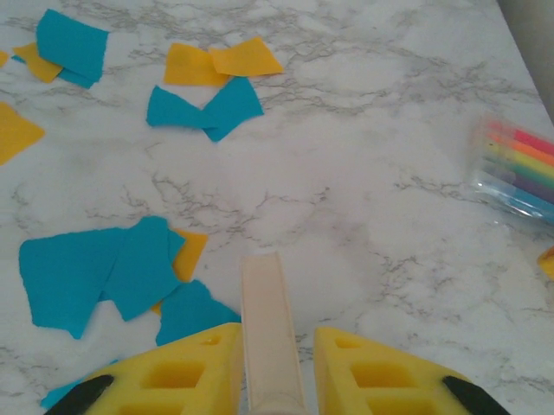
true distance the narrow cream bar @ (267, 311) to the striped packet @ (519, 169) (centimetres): 32
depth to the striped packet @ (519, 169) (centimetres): 31
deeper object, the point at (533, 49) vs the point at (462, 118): point at (533, 49)
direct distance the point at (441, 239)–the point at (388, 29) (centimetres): 25
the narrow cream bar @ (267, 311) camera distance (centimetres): 9
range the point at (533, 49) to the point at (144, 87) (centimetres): 46
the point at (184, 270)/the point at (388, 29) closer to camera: point at (184, 270)
